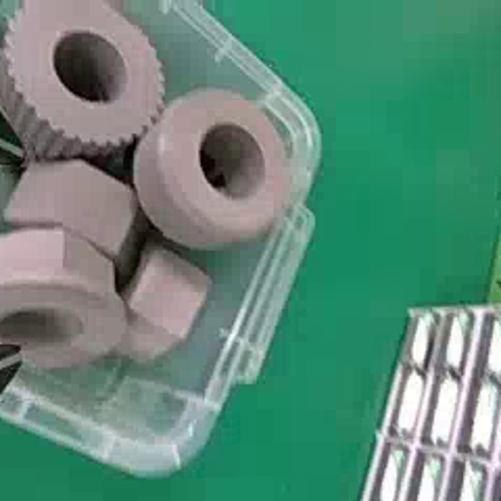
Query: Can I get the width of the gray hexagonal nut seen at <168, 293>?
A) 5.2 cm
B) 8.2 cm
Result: A
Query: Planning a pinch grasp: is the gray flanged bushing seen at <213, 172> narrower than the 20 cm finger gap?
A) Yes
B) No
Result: A
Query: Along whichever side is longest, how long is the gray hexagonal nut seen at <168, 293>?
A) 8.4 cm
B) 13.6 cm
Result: A
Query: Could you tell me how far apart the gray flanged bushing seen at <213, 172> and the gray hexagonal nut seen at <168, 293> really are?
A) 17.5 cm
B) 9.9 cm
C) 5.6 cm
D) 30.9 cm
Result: B
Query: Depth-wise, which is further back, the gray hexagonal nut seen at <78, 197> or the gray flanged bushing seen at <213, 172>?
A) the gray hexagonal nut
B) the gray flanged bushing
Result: B
